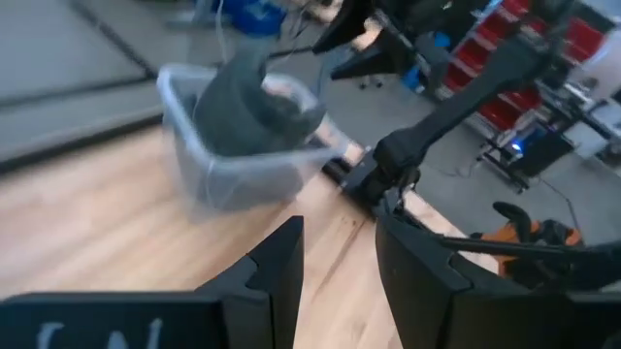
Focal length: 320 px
> Is the bin at (246,97) less than 20 inches away from the gripper tips or not? Format: JSON
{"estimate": true}
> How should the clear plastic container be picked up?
Grip it by the rim
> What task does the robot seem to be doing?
Working at a wooden tabletop, exact task unclear
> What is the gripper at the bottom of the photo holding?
It isn't holding anything; its jaws are open and empty.
